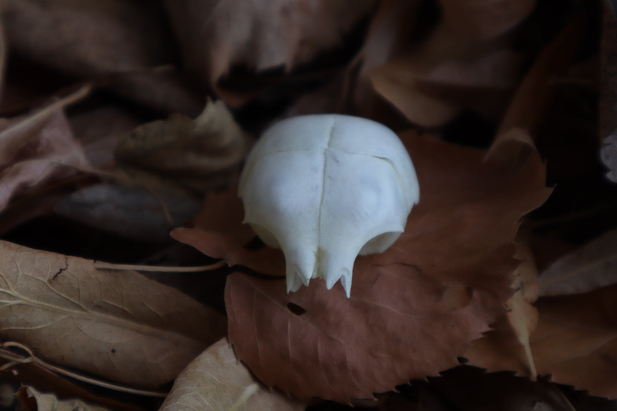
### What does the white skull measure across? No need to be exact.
My estimate is 0.04 metres.

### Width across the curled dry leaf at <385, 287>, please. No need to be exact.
The curled dry leaf at <385, 287>: about 0.05 metres.

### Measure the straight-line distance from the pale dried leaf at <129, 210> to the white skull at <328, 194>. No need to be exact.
roughly 0.06 metres

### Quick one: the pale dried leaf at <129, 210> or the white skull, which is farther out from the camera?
The pale dried leaf.

